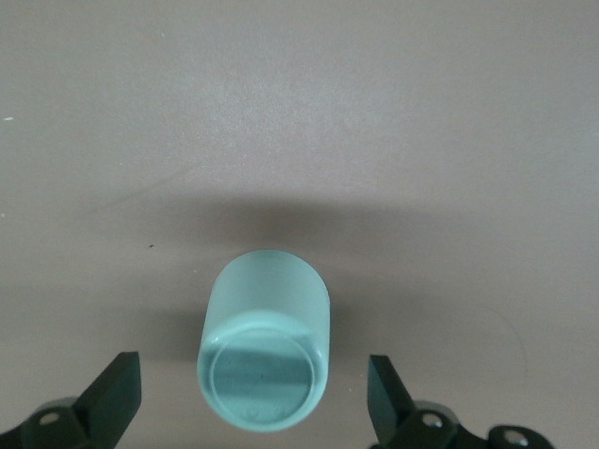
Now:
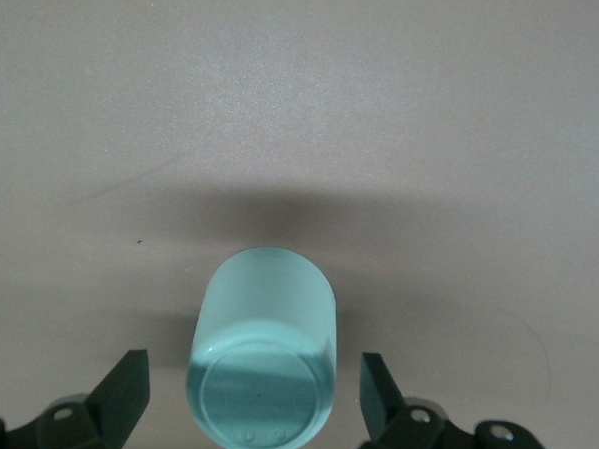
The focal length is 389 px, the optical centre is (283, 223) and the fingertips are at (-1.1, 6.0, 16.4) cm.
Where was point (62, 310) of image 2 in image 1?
[79, 309]
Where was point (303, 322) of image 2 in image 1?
[300, 313]
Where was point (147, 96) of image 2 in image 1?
[158, 115]
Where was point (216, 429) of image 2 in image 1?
[224, 407]
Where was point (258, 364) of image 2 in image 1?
[261, 348]
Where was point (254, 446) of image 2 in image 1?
[257, 421]
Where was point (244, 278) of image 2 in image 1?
[247, 276]
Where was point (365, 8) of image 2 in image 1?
[352, 36]
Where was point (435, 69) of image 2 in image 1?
[415, 89]
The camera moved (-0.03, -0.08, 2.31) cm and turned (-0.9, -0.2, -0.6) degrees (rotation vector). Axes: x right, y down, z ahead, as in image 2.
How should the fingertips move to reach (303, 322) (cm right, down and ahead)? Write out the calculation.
Same point in image 1: (300, 313)
Lens distortion: small
Without the rotation = (300, 313) rotated by (0.9, 0.2, 0.6) degrees = (300, 307)
Disparity in y = 307 - 322 = -15 px
Pixels from centre = 307 - 223 = 84 px
Depth = (focal length * move down - pixels from centre * move ahead) / disparity = (389 * (-0.08) - 84 * 2.31) / (-15) = (-31.12 - 194.04) / (-15) = -225.16 / (-15) = 15.0 cm
Right of the camera = (x - centre x) * depth / focal length = (303 - 283) * 15.0 / 389 = 0.8 cm
Down from the camera = (y - centre y) * depth / focal length = (322 - 223) * 15.0 / 389 = 3.8 cm
From the fingertips = (right, down, depth) - fingertips = (0.8, 3.8, 15.0) - (-1.1, 6.0, 16.4) = (1.9, -2.2, -1.4) cm
Between the fingers? no
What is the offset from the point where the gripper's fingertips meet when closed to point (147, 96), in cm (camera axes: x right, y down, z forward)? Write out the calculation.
Same point in image 1: (158, 115)
Lens distortion: small
Without the rotation = (158, 115) rotated by (0.9, 0.2, 0.6) degrees = (160, 107)
Disparity in x = 160 - 147 = 13 px
Pixels from centre = 160 - 283 = -123 px
Depth = (focal length * move right - pixels from centre * move ahead) / disparity = (389 * (-0.03) - (-123) * 2.31) / 13 = (-11.67 - (-284.13)) / 13 = 272.46 / 13 = 21.0 cm
Right of the camera = (x - centre x) * depth / focal length = (147 - 283) * 21.0 / 389 = -7.3 cm
Down from the camera = (y - centre y) * depth / focal length = (96 - 223) * 21.0 / 389 = -6.9 cm
From the fingertips = (right, down, depth) - fingertips = (-7.3, -6.9, 21.0) - (-1.1, 6.0, 16.4) = (-6.2, -12.9, 4.6) cm
Between the fingers? no
